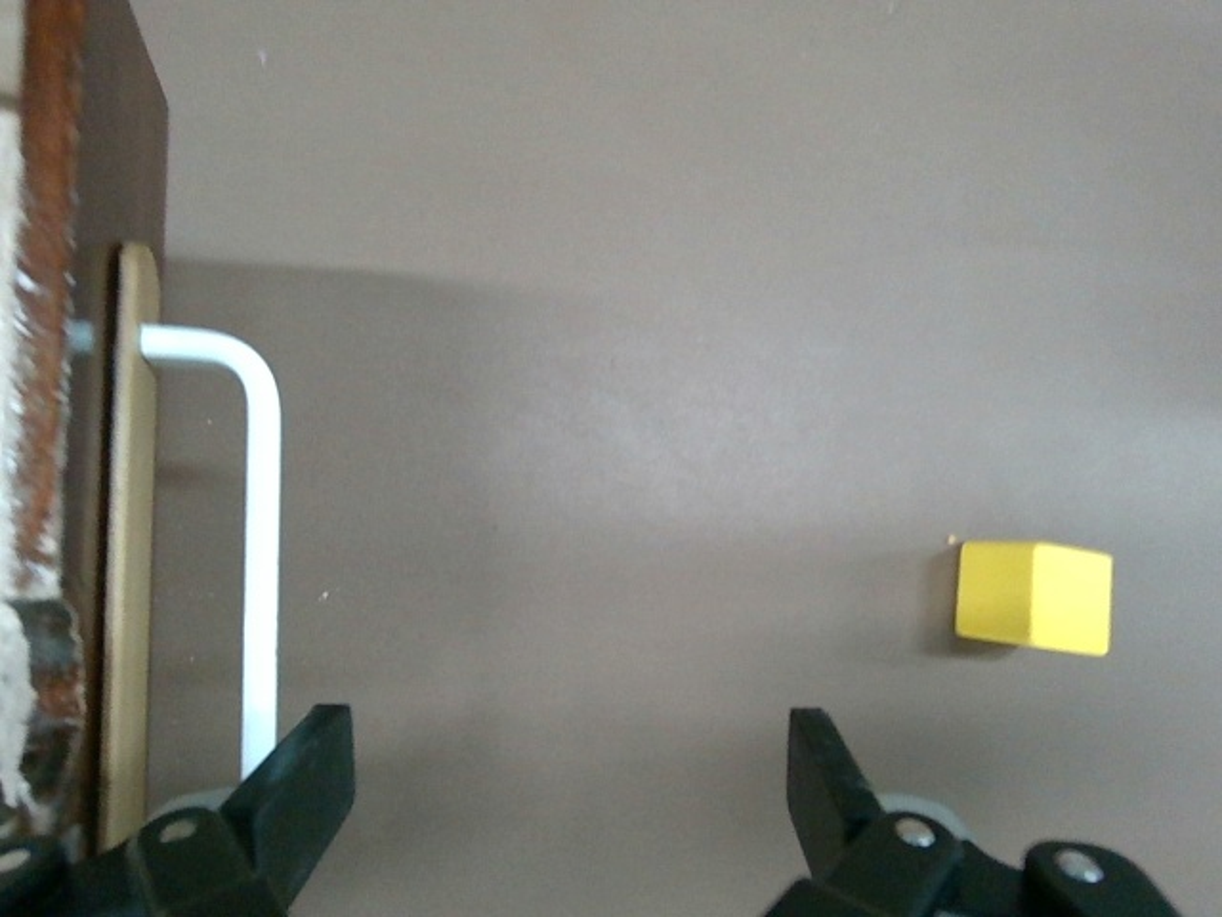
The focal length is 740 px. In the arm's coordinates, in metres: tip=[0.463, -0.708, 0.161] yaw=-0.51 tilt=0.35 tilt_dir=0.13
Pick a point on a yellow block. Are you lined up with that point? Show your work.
Yellow block: pixel (1028, 593)
Going straight down, the gripper lands at: (488, 653)
Offset right in the picture ≈ 0.245 m
Offset up in the picture ≈ 0.020 m
Picture right, in the arm's axes = (cos(yaw), sin(yaw)) = (cos(-0.51), sin(-0.51)) = (0.873, -0.488)
Picture up, in the arm's axes = (-sin(yaw), cos(yaw)) = (0.488, 0.873)
Move = offset right * picture right + offset up * picture up = 0.245 * (0.873, -0.488) + 0.020 * (0.488, 0.873) = (0.224, -0.102) m
Goal = tip + move = (0.463, -0.708) + (0.224, -0.102) = (0.687, -0.810) m
Distance to move = sqrt(0.224^2 + (-0.102)^2) = 0.246 m
Lined up (within 0.02 m)? 0.246 >= 0.02, so no
